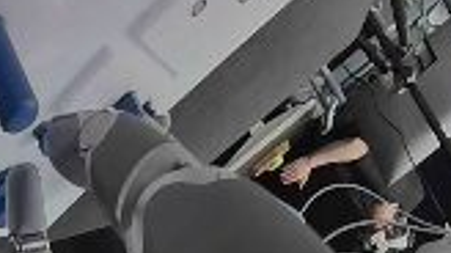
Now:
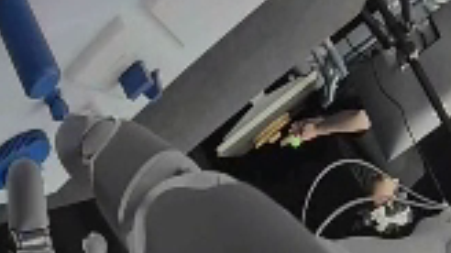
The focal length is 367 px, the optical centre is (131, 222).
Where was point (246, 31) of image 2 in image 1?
[241, 60]
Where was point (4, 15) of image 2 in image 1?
out of view
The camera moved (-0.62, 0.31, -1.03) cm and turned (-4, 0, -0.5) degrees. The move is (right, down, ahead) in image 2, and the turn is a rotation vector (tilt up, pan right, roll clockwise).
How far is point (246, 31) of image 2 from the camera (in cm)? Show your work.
Match in image 1: (241, 60)
Lens distortion: too large to triangulate
Depth by eye ≈ 41.2 cm
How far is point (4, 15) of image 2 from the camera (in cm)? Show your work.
Match in image 1: out of view, so can't triangulate
Depth by eye ≈ 13.7 cm
